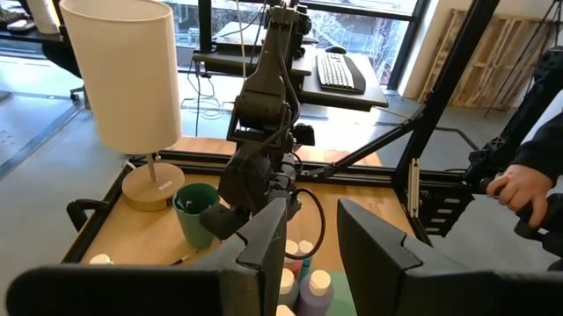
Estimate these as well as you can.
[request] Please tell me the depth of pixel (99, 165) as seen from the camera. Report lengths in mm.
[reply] Around 1961 millimetres
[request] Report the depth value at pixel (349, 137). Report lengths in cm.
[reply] Around 266.8 centimetres
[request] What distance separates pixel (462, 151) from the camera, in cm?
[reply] Around 272.3 centimetres
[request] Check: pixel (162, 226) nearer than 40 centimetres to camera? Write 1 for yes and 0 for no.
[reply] 0
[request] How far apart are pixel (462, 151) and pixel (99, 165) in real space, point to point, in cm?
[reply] Around 309.4 centimetres
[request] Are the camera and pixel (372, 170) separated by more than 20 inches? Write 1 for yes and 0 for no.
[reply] 1
